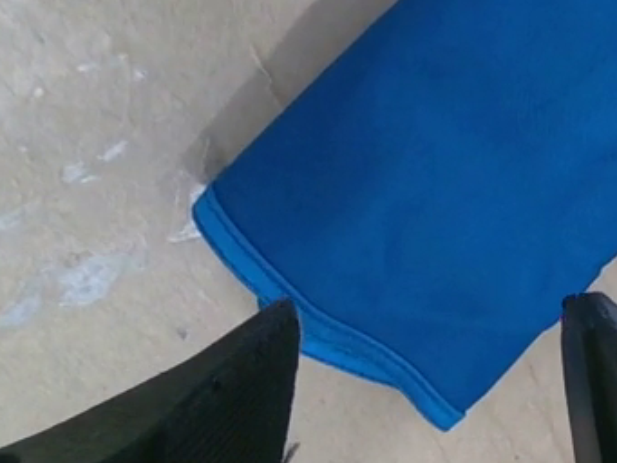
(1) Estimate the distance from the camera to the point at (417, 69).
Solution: About 17.5cm from the camera.
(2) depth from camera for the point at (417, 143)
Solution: Roughly 18.3cm.
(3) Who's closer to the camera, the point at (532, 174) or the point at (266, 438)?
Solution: Closer: the point at (266, 438)
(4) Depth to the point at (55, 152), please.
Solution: Looks like 20.1cm.
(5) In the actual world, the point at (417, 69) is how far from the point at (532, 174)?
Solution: Around 4.5cm.
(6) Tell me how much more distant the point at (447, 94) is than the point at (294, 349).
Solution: About 3.9cm.
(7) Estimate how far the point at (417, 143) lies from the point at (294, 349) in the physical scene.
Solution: Somewhere around 6.6cm.
